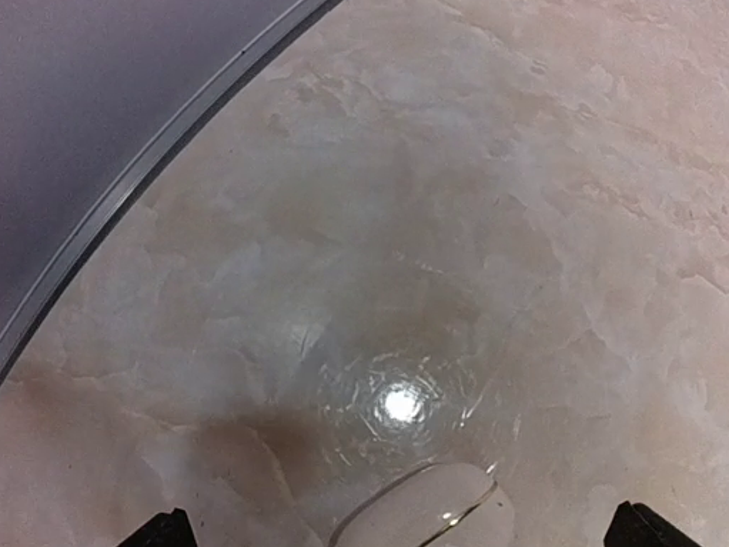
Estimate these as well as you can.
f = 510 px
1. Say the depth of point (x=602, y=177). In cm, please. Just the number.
18.6
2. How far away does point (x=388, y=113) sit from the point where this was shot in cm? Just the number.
18.8
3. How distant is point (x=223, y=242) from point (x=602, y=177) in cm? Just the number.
14.8
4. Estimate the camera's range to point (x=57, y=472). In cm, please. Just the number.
13.9
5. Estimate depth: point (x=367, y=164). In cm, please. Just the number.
18.0
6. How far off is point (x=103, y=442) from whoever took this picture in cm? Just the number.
14.3
